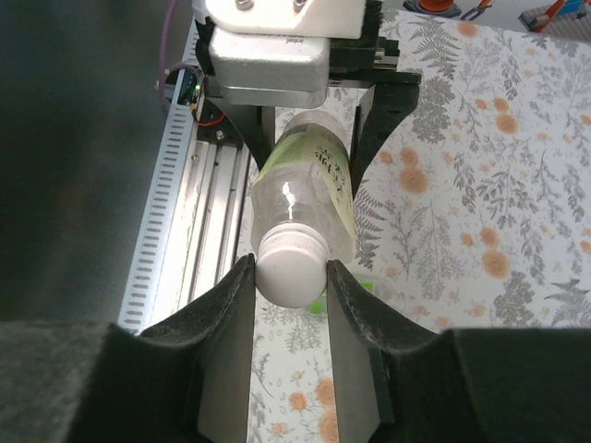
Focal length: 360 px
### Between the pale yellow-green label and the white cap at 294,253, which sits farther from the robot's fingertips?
the pale yellow-green label

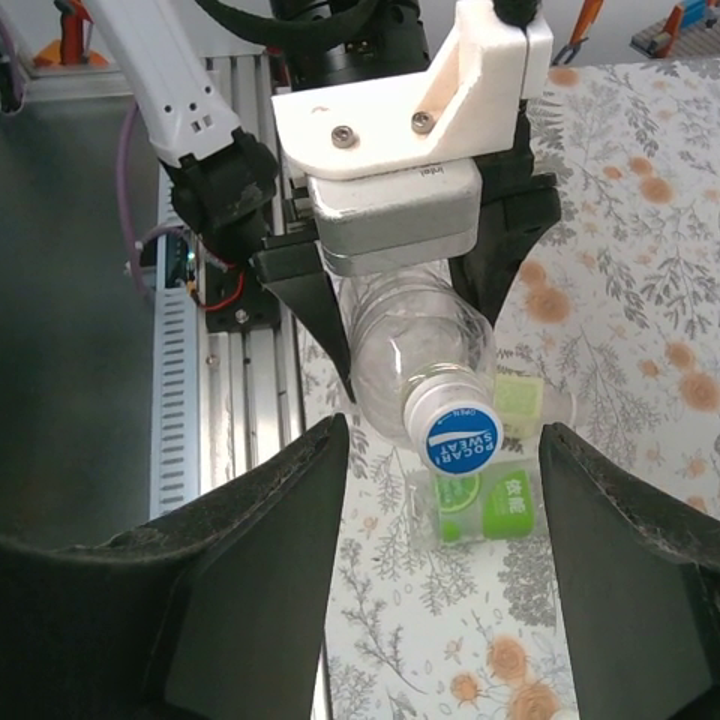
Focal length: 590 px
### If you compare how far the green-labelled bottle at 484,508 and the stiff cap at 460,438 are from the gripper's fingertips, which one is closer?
the stiff cap

